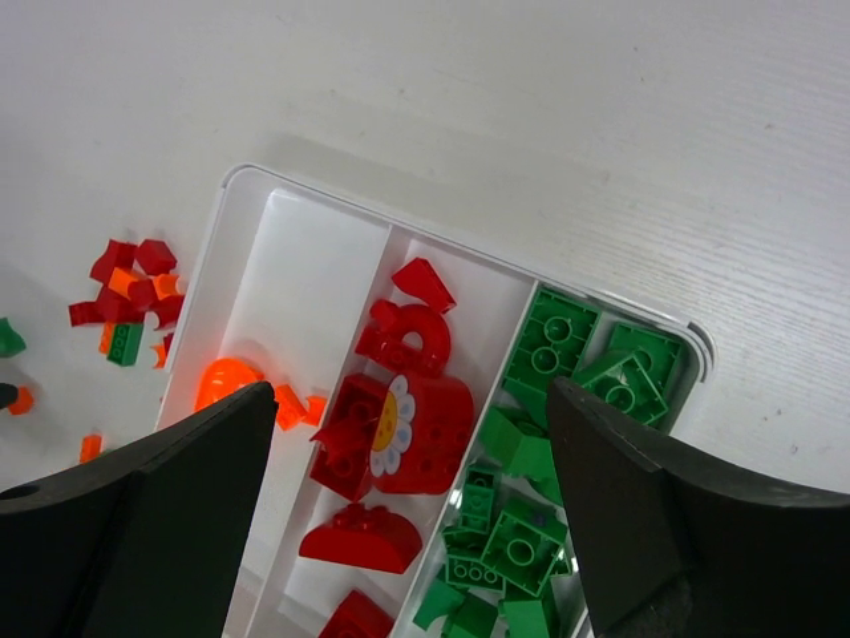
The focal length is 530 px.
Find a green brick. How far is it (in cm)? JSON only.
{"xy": [615, 378], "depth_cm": 23.4}
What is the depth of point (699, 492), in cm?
6.8
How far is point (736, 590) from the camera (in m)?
0.06
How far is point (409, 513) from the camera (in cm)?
30.6
